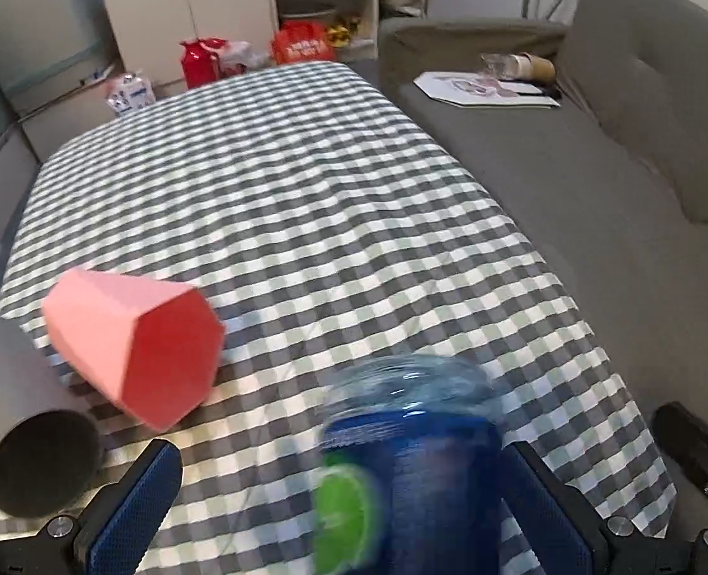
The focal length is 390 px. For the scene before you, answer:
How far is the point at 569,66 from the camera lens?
831mm

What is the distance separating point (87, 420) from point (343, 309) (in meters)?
0.15

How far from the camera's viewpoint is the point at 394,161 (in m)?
0.30

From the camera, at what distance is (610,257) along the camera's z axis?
1.691 feet

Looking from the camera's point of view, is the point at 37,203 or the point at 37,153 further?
the point at 37,153

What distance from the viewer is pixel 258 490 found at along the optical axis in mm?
156

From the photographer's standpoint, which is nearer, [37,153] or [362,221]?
[362,221]

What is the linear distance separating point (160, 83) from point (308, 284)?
5.858 ft

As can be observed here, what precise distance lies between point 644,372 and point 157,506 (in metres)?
0.55

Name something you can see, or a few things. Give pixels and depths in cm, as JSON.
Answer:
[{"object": "pink hexagonal cup", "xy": [138, 344], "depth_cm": 13.4}, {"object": "blue translucent cup", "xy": [418, 534], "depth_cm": 9.3}, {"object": "checkered tablecloth", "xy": [291, 204], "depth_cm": 26.8}, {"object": "grey sofa", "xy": [640, 185], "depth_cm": 64.6}, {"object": "grey cup", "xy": [24, 439], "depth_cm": 14.6}]

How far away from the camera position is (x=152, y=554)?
0.434 feet

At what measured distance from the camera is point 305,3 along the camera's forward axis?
1516 millimetres

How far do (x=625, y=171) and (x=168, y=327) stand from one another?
2.915 feet

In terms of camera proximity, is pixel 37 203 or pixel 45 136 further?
pixel 45 136

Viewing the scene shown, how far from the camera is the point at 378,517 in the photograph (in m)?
0.10

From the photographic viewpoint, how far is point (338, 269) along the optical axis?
0.759ft

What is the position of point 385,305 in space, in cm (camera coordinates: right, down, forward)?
(1.7, 1.0, 21.4)

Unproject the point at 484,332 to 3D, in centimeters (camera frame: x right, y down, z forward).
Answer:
(7.0, 2.3, 20.2)
